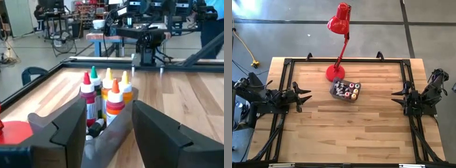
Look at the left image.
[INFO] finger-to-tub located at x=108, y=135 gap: 0.211 m.
